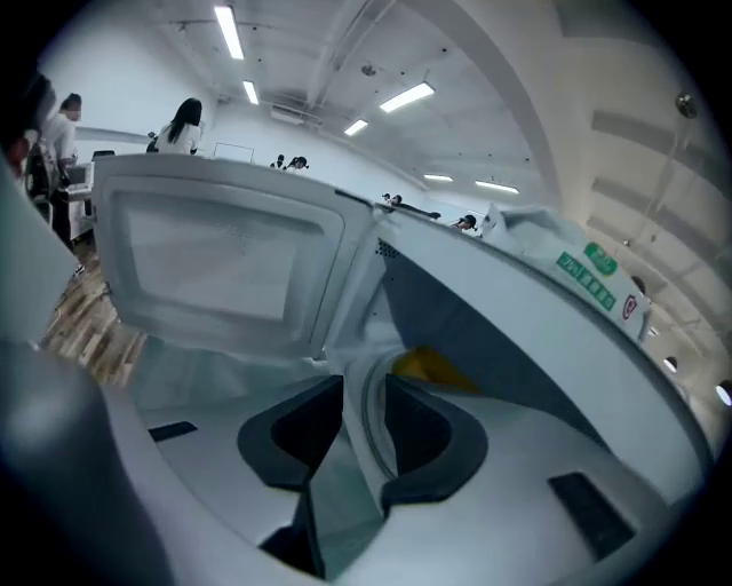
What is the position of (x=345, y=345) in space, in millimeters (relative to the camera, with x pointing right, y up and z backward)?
(-28, -84, -254)

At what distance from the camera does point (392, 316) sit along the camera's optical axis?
10.27 inches

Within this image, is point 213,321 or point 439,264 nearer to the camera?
point 439,264

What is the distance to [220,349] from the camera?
199mm

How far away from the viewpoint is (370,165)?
4.913m

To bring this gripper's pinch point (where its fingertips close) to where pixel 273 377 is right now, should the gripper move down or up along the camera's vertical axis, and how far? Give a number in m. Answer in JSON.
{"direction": "down", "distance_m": 0.072}

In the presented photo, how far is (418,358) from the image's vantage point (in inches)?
9.62

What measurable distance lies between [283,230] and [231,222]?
2.07 inches

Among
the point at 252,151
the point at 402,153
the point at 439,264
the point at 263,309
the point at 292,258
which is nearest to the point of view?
the point at 439,264

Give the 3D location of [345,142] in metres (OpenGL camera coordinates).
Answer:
(-0.557, 4.453, -4.289)

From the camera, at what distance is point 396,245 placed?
0.149 metres

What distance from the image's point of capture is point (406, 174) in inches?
203.78

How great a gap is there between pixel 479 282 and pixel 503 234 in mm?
83

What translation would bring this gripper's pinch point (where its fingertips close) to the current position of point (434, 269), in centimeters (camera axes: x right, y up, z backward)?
(5.3, 6.6, -0.3)

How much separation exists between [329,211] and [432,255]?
4.16 inches

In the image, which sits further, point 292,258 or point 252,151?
point 252,151

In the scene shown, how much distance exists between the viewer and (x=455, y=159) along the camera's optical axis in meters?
4.180

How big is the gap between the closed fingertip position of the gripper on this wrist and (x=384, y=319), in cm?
16.3

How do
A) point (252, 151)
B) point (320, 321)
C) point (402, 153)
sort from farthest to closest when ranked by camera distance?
point (402, 153) → point (252, 151) → point (320, 321)

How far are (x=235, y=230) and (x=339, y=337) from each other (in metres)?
0.184

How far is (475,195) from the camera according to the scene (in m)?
4.417

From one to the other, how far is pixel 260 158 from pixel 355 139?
2868 mm

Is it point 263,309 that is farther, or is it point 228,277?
point 263,309

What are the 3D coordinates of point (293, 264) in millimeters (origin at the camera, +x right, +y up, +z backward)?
(-77, 27, -179)

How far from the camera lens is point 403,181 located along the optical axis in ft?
17.965

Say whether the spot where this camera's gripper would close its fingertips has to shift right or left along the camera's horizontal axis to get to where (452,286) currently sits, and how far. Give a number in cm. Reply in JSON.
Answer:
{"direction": "right", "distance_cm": 5.9}

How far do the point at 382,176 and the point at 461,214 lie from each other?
288.1 cm
